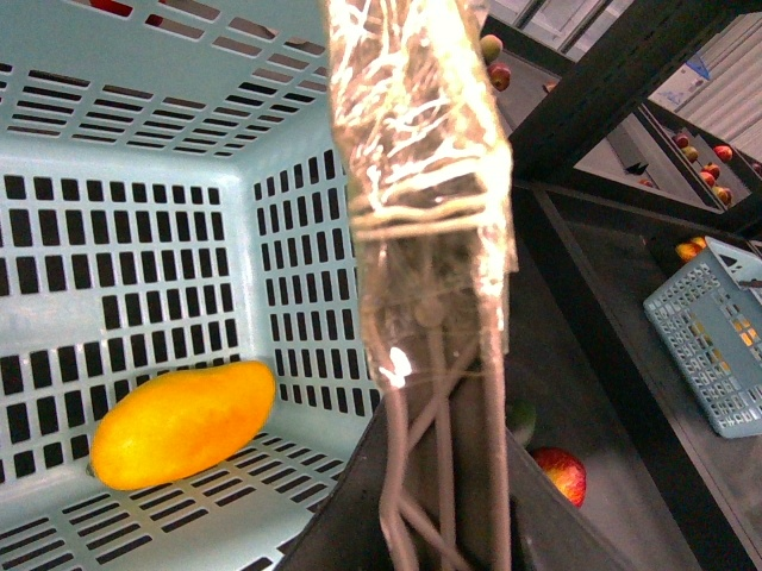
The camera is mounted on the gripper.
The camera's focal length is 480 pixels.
Input: How much jaw opening does the mango located at 181,425 require?
Output: 6.0 cm.
Input: How far is the mango located at 181,425 from where the picture was taken?
Output: 25.9 cm.
Input: Please give distance of the basket located at 119,238 from the mango located at 181,425.
Output: 12.5 cm.
Input: How much distance separates the camera from the basket located at 119,238?
Output: 29.6 cm.
